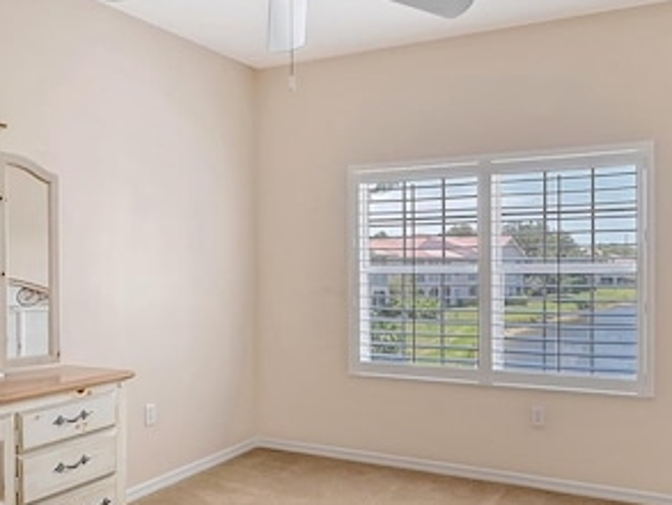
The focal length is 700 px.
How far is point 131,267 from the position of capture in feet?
13.1

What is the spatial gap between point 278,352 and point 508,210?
6.26 ft

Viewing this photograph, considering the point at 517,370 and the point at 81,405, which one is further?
the point at 517,370

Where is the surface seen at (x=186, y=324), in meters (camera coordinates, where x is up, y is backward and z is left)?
(-0.46, -4.40, 0.94)

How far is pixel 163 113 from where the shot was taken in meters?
4.22

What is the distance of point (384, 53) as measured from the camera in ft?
14.9

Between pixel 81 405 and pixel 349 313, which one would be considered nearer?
pixel 81 405

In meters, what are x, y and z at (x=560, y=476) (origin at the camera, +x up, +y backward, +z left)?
(-1.29, -4.00, -1.30)

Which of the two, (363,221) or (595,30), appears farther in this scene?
(363,221)

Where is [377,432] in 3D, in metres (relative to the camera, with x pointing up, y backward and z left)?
(-1.18, -4.58, -0.27)

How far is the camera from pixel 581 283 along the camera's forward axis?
396 centimetres

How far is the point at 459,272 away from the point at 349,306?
2.63 feet

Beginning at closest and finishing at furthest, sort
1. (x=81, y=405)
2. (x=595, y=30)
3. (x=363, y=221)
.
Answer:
(x=81, y=405) → (x=595, y=30) → (x=363, y=221)

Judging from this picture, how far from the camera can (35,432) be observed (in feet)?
9.27

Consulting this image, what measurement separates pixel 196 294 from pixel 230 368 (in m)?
0.62

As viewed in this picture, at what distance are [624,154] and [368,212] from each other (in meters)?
1.64

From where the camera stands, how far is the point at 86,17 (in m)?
3.72

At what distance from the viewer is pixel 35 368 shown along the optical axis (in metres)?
3.28

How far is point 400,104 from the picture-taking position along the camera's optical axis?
4.51 meters

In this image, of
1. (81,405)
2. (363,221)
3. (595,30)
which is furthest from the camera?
(363,221)

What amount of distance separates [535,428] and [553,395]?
222 mm

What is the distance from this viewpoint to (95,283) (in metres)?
3.75

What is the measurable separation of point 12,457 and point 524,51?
3393mm
